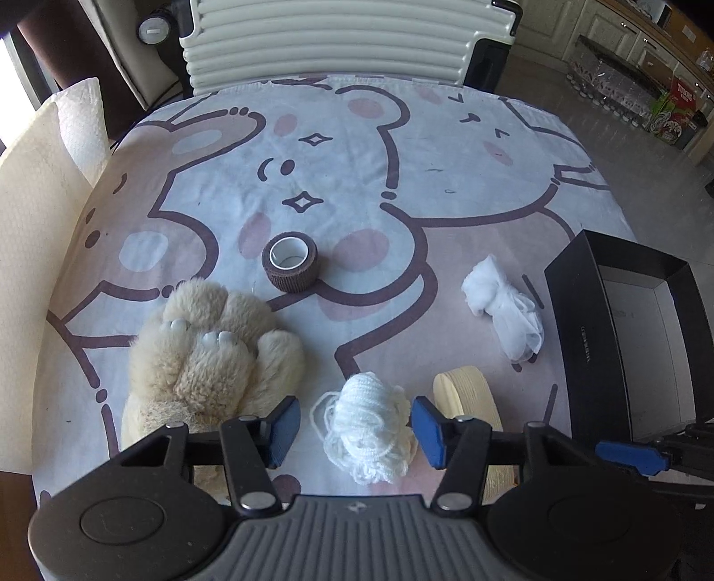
Give me the width of the brown tape roll at (291,259), please. A rough figure will do. Say it as you would aloud. -> four centimetres
Could you check which is nearer to the camera, the furry beige paw-shaped plush at (209,358) or the brown tape roll at (291,259)? -> the furry beige paw-shaped plush
So how far away from us is the white cloth at (487,289) in this picture? A rough figure will do. Say it as you would aloud. -> twenty-four centimetres
